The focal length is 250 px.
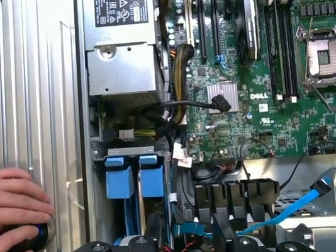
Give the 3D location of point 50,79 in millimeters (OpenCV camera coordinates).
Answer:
(-198, -78, 415)

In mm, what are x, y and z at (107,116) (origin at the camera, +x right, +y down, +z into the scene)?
(-65, -10, 267)

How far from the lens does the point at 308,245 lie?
228mm

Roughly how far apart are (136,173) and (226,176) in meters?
0.18

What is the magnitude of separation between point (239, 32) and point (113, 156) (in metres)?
0.24

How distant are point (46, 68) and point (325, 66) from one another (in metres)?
0.44

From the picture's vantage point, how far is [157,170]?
23.6 cm

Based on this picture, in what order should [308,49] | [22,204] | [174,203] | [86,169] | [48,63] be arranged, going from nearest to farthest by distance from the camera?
[86,169] < [174,203] < [22,204] < [308,49] < [48,63]

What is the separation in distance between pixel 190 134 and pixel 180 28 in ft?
0.54

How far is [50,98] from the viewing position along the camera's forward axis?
1.357ft

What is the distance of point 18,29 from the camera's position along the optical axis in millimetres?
420

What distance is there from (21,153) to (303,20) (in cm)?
49.8

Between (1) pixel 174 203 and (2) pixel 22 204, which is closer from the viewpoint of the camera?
(1) pixel 174 203

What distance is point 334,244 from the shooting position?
27.9cm

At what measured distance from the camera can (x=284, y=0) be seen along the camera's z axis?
1.174ft

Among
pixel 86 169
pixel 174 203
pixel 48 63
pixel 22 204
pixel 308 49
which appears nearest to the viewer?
pixel 86 169

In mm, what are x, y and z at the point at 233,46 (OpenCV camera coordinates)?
(100, -121, 378)

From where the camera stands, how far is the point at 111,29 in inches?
9.17

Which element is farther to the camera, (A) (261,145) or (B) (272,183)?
(A) (261,145)

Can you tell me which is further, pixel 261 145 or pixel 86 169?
pixel 261 145

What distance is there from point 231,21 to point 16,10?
1.184 feet

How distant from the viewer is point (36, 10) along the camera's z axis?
0.42 metres

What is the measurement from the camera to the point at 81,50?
23.0 cm
